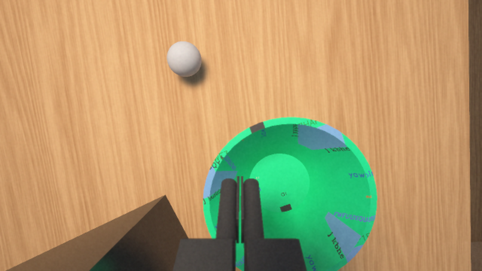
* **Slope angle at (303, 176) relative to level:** 0 degrees
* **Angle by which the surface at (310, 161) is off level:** 58 degrees
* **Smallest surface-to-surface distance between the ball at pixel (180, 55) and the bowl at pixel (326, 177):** 0.067 m
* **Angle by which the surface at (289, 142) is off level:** 58 degrees
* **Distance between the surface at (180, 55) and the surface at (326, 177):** 0.148 m
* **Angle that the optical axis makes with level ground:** 84 degrees
